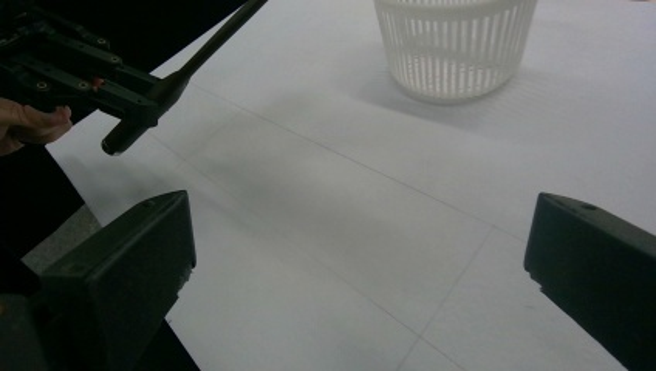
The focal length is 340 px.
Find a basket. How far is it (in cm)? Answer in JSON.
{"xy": [452, 47], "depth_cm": 27.0}
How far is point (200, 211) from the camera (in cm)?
32.4
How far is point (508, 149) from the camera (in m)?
0.27
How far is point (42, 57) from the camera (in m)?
0.25
